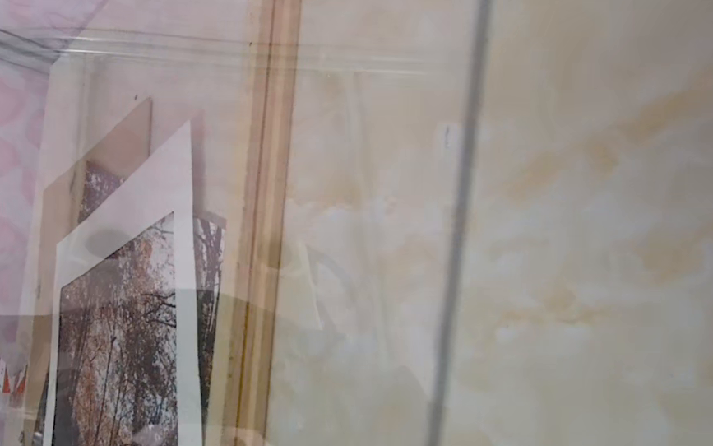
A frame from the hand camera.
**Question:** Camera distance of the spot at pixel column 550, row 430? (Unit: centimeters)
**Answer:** 17 centimeters.

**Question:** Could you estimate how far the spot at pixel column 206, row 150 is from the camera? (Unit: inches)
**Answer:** 13 inches.

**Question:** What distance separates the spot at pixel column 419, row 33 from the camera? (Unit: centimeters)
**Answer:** 23 centimeters.

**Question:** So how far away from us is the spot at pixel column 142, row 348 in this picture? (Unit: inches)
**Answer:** 14 inches.

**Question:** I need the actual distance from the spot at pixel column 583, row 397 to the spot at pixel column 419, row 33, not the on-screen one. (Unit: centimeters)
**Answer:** 13 centimeters.

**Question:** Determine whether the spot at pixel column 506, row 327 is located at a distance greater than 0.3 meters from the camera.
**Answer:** No.

